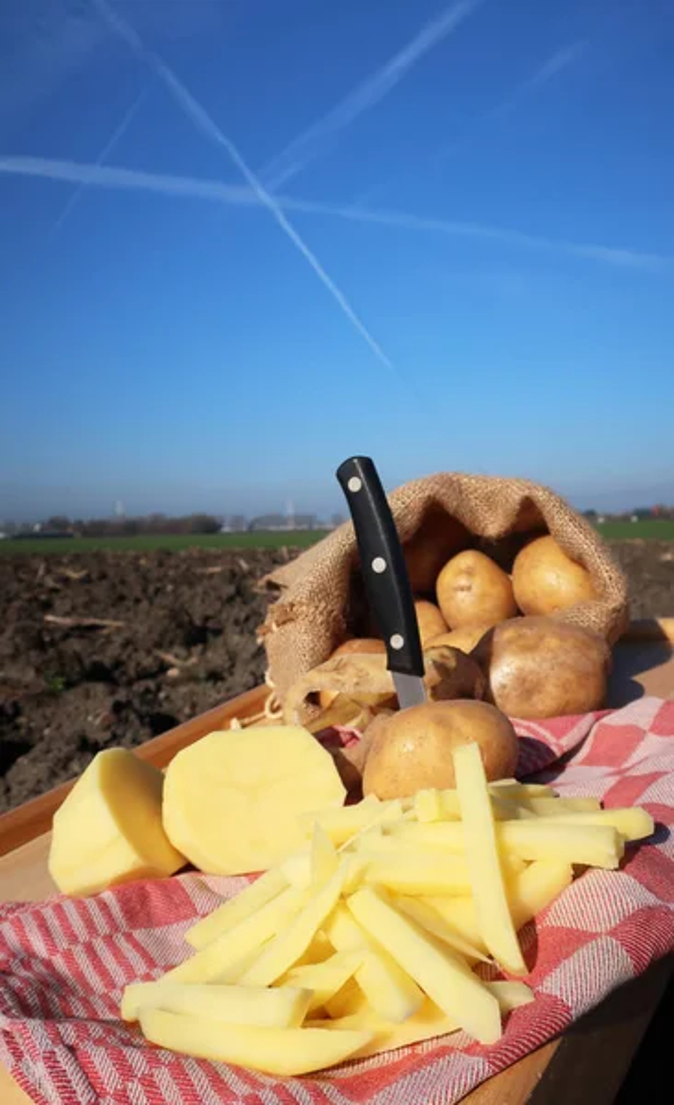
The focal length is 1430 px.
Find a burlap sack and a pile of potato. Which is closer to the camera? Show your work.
Burlap sack: pixel (441, 535), depth ≈ 96.7 cm
Pile of potato: pixel (380, 927), depth ≈ 49.8 cm
Depths: 49.8 < 96.7
Answer: pile of potato
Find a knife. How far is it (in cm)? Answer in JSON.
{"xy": [385, 577], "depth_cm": 76.0}
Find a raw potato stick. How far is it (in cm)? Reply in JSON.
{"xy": [485, 860], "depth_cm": 51.8}
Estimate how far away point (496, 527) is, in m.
0.948
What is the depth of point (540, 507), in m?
0.928
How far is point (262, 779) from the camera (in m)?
0.643
